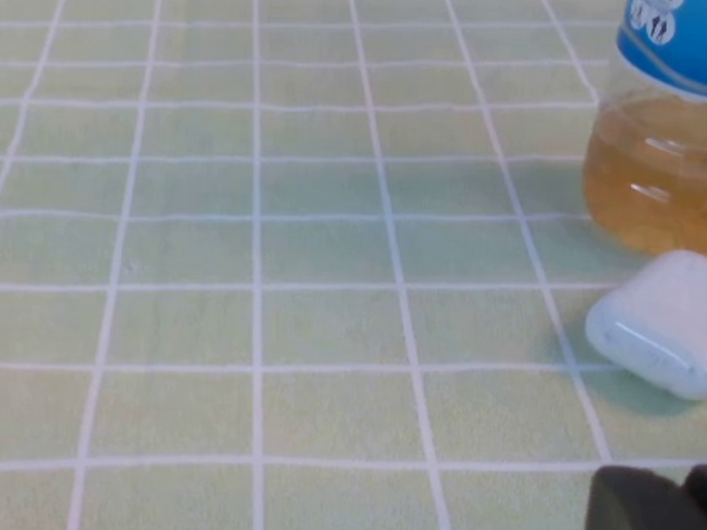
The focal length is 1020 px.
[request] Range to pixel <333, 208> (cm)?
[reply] The depth is 36.9 cm.
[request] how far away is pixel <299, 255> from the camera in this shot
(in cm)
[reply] Approximately 34.5 cm.
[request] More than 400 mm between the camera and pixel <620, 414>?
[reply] nope
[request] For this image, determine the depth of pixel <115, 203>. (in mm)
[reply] Maybe 363 mm.
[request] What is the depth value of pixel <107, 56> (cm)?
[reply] 44.9 cm from the camera.
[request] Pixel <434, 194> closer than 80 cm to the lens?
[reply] yep
